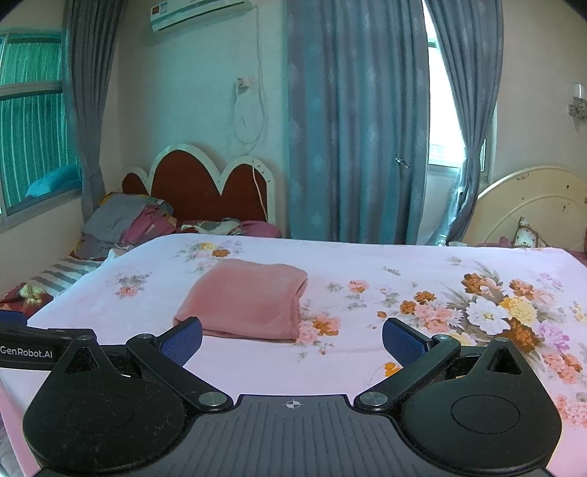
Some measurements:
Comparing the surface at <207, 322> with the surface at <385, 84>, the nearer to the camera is the surface at <207, 322>.
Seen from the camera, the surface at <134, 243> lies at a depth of 147 cm.
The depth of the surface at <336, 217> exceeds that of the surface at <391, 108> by 35 cm.
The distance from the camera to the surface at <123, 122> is 187 cm.
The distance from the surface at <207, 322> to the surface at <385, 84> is 153 cm.
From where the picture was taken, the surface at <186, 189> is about 185 cm away.
